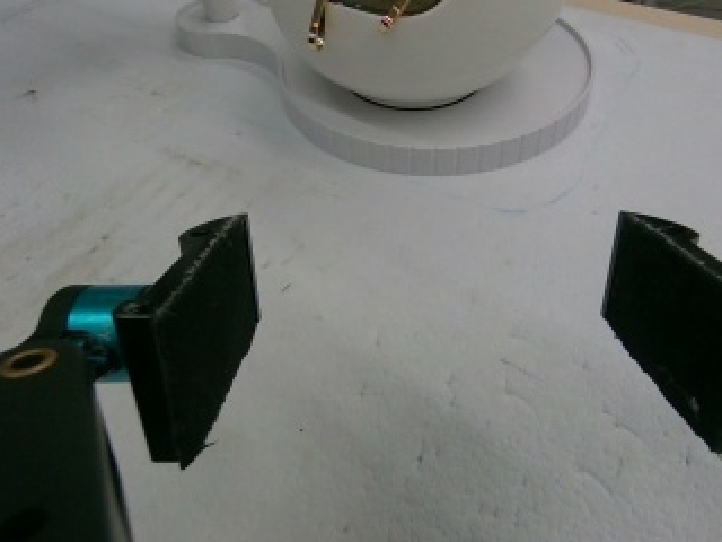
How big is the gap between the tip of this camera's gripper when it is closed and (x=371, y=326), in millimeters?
64

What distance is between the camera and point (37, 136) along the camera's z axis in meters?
0.266

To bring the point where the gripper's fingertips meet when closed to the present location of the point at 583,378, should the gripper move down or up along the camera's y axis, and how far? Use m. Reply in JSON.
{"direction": "down", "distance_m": 0.028}

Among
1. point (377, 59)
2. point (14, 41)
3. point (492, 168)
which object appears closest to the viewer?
point (377, 59)

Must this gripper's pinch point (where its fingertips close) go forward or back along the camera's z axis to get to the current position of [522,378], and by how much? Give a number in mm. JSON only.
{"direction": "forward", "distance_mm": 44}

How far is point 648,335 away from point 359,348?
96 millimetres

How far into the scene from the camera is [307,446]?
0.486 feet

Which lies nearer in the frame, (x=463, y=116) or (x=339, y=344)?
(x=339, y=344)

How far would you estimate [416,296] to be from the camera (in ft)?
0.587

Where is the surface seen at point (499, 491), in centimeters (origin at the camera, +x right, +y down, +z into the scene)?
(3.9, 6.2, 13.4)

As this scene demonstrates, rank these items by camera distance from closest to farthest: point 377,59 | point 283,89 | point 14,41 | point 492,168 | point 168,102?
1. point 377,59
2. point 492,168
3. point 283,89
4. point 168,102
5. point 14,41

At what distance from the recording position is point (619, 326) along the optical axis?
0.102 meters

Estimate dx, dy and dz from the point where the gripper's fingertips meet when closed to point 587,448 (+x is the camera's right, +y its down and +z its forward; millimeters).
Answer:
(50, 46, 28)

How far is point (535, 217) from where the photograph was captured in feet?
0.652

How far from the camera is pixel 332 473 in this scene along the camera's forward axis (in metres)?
0.142

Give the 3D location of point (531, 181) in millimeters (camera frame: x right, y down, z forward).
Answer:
(76, -39, 213)

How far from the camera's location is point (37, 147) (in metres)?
0.259

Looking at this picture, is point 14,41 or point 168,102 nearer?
point 168,102

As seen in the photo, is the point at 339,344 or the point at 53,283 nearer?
the point at 339,344

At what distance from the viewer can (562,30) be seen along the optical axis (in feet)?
0.894

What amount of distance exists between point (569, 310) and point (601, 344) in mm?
16

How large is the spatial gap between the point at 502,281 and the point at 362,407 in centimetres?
7.0

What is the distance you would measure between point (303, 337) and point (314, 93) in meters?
0.133

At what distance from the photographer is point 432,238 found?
19.6 cm

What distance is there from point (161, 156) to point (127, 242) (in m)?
0.057

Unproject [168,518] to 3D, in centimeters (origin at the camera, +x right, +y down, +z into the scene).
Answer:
(-5.3, 6.9, 13.9)

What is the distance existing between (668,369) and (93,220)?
0.222m
